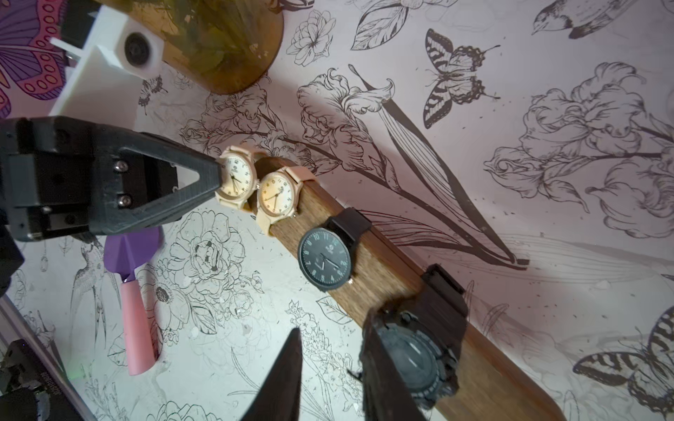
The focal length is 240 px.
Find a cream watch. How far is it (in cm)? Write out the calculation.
Pixel: (282, 183)
Edge pixels: (260, 226), (296, 166)
Span in the image = sqrt((296 - 260)^2 + (226 - 166)^2) = 70 px
Real span ≈ 5.2 cm
Depth = focal length * real span / span in the image = 240 * 5.2 / 70 = 17.8 cm
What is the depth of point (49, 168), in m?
0.13
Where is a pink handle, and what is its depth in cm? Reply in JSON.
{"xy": [137, 328], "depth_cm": 28.2}
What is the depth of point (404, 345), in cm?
13.2
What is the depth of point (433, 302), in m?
0.14
